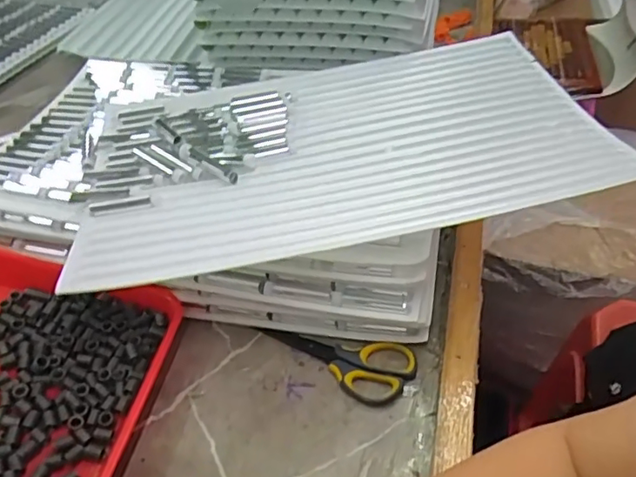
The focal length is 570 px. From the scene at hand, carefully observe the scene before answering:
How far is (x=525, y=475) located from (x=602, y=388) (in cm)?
36.8

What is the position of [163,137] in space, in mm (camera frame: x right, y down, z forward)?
(-163, -106, 602)

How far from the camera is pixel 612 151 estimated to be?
0.504m

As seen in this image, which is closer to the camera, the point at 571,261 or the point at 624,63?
the point at 571,261

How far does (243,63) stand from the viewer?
83.0cm

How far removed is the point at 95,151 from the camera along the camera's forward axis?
0.609 meters

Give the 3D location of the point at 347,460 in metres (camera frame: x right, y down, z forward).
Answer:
(0.024, 0.179, 0.453)

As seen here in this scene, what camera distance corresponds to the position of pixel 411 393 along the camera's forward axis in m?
0.492

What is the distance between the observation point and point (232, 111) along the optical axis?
0.613 m

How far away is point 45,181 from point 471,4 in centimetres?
87.0

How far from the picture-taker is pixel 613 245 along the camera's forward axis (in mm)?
891

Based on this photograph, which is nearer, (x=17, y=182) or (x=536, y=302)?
(x=17, y=182)

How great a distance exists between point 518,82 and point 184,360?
459mm

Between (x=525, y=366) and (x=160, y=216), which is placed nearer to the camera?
(x=160, y=216)

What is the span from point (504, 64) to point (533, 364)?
0.612 metres

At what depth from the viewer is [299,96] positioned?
0.660 m

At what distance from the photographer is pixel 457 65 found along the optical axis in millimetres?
663

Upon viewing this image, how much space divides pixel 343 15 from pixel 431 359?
46.9 centimetres

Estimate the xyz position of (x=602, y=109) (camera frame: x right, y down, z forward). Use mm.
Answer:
(855, -388, 1686)

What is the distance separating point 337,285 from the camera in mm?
515

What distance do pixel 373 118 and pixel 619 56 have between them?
96.0 centimetres

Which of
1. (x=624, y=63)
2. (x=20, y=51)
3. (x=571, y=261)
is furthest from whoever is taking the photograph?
(x=624, y=63)

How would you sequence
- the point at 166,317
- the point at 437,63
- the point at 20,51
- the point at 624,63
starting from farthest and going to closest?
the point at 624,63
the point at 20,51
the point at 437,63
the point at 166,317
